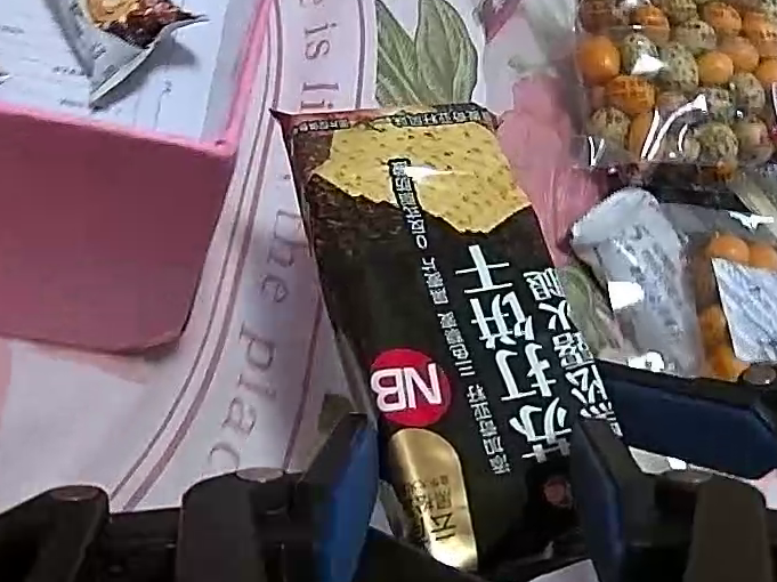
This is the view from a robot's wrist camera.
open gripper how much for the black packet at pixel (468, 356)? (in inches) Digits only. 2.0
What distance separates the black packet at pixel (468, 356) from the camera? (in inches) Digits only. 6.8
